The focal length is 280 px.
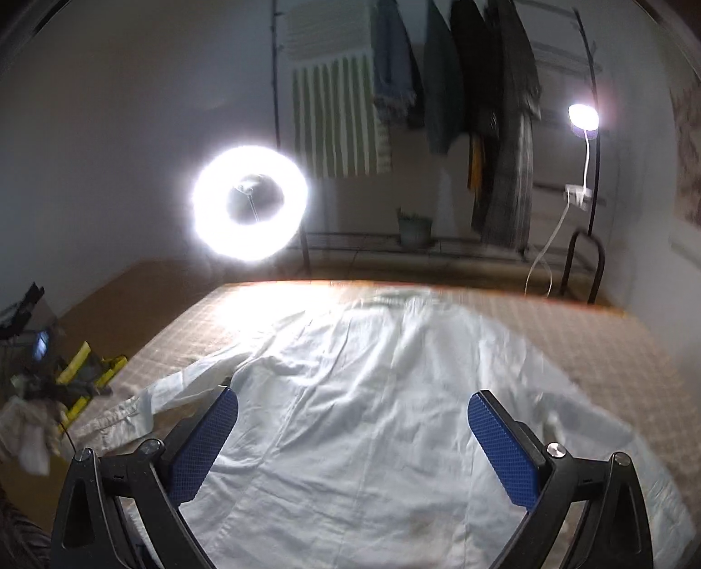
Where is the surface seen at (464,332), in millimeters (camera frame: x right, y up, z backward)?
(185, -76, -418)

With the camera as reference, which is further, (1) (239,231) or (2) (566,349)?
(1) (239,231)

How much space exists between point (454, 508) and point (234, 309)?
0.58 m

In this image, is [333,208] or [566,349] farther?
[333,208]

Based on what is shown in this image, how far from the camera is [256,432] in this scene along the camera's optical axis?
0.30 m

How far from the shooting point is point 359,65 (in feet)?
2.78

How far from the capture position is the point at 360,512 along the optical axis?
20.0cm

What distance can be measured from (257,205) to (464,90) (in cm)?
74.6

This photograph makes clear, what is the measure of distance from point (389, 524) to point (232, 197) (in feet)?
2.27

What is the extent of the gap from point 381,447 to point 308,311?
0.33 metres

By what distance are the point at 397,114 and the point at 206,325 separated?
81.5 cm

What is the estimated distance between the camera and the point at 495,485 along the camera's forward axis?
0.636 feet

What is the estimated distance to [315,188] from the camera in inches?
60.52

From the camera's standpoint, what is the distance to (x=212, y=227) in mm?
616

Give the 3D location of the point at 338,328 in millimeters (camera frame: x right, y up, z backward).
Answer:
(-22, -78, -489)

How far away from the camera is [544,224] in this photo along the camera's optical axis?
1253 millimetres

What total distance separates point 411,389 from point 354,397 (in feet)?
0.26

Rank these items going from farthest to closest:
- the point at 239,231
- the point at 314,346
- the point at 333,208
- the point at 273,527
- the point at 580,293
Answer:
1. the point at 333,208
2. the point at 580,293
3. the point at 239,231
4. the point at 314,346
5. the point at 273,527

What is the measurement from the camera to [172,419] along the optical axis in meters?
0.31

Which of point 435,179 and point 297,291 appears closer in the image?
point 297,291

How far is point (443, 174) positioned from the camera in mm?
1325

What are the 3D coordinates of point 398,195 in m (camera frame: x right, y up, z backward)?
(0.260, 0.484, -1.443)

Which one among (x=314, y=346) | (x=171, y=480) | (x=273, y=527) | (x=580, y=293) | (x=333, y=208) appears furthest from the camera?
(x=333, y=208)
